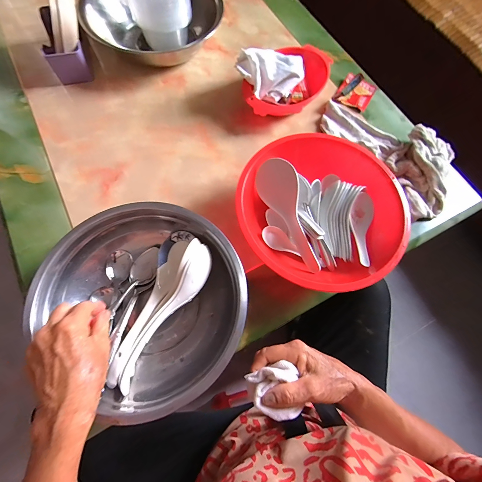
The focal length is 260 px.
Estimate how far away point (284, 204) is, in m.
0.382
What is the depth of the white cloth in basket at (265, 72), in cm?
49.9
